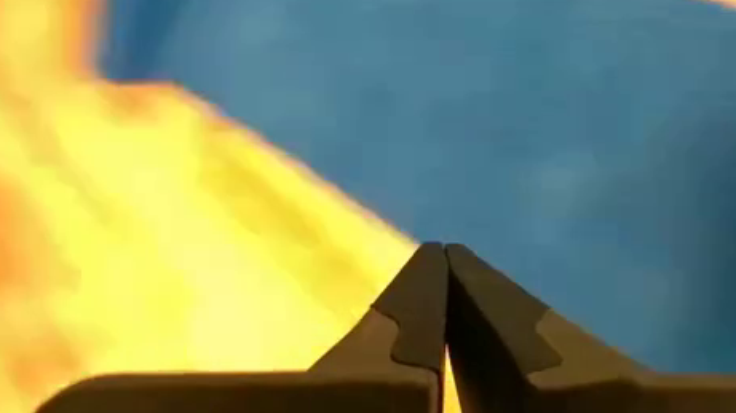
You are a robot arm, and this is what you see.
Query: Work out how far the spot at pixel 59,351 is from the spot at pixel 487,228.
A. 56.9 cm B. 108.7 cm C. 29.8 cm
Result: C. 29.8 cm
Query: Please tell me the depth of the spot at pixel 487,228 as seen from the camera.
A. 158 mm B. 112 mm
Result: A. 158 mm
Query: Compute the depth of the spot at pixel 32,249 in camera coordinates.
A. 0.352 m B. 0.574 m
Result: A. 0.352 m
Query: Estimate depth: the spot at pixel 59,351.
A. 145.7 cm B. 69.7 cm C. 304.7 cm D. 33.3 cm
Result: D. 33.3 cm
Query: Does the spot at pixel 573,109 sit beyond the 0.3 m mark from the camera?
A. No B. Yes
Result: A. No
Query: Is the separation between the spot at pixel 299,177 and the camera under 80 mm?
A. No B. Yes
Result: A. No
